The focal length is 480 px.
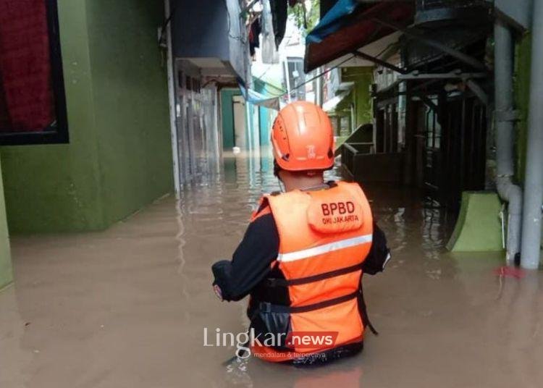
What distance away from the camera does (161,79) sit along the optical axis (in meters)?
8.95

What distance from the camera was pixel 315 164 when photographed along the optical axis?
7.52 ft

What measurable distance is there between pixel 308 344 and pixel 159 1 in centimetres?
823

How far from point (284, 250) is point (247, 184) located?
8560 millimetres

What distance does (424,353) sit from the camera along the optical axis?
2818mm

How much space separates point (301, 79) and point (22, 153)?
2976 cm

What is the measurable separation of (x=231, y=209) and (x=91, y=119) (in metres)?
2.61

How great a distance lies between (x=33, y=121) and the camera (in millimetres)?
5934

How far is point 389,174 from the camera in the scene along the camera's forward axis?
10352 millimetres

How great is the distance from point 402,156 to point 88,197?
6.65 metres

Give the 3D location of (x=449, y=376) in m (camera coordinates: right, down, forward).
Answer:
(0.95, 0.98, 2.56)

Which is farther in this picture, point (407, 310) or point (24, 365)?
point (407, 310)

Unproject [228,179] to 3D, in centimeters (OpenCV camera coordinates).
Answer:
(-104, -34, 1165)

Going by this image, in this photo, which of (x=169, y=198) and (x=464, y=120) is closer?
(x=464, y=120)

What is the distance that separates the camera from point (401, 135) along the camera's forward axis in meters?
10.4

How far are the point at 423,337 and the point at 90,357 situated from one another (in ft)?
6.71

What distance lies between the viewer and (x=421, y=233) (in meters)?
5.69

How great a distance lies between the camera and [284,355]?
251cm

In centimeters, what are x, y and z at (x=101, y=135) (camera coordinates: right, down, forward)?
(-213, -73, 602)

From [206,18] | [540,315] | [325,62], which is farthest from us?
[206,18]

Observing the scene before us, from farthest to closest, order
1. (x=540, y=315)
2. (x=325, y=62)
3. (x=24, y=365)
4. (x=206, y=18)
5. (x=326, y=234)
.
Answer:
(x=206, y=18), (x=325, y=62), (x=540, y=315), (x=24, y=365), (x=326, y=234)

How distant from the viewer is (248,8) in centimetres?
1103

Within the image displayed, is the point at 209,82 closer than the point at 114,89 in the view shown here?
No
